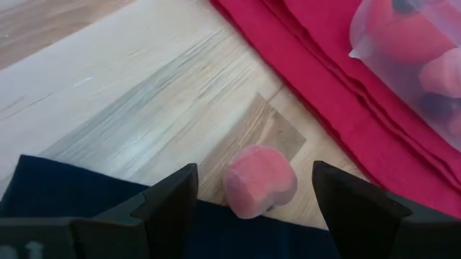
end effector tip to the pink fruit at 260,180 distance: 0.7 centimetres
